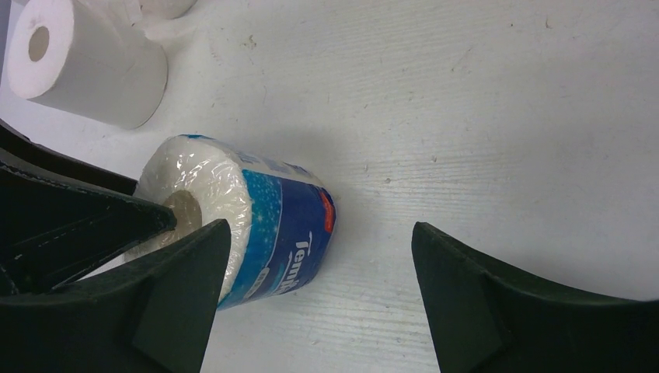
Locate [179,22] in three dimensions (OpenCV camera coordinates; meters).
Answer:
(-0.171, -0.189, 0.388)

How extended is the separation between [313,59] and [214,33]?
134 mm

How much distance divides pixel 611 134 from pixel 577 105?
2.6cm

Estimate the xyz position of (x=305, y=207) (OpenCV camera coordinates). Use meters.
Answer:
(-0.015, 0.014, 0.224)

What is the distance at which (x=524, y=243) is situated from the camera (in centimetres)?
21.9

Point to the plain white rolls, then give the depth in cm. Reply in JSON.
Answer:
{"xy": [85, 62], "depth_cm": 30.8}

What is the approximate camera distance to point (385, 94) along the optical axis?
27.2cm

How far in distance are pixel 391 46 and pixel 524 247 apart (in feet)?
0.594

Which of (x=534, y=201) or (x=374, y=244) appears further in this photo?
(x=374, y=244)

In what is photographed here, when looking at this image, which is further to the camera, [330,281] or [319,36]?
[319,36]

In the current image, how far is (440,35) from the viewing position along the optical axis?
0.258 m

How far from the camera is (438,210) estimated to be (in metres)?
0.244

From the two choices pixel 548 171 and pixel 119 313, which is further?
pixel 548 171

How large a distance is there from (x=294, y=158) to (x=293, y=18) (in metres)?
0.136

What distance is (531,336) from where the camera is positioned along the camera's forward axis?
64 mm

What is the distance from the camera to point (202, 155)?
0.196 metres

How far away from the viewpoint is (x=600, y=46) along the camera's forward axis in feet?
0.701

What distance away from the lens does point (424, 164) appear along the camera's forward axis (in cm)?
25.2
